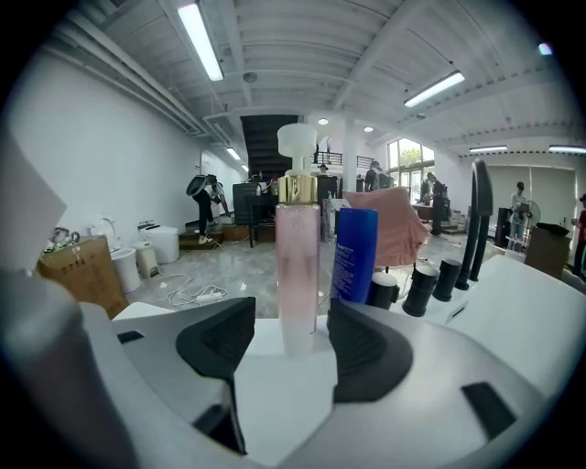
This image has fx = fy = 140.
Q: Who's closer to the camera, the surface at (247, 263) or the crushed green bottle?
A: I can't answer that: there isn't a crushed green bottle in the photo.
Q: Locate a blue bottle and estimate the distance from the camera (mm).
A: (356, 252), 141 millimeters
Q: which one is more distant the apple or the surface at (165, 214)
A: There isn't an apple in this view.
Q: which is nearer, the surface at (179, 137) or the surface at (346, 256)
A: Between the surface at (179, 137) and the surface at (346, 256), the lens is nearest to the surface at (346, 256).
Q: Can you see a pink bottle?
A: yes
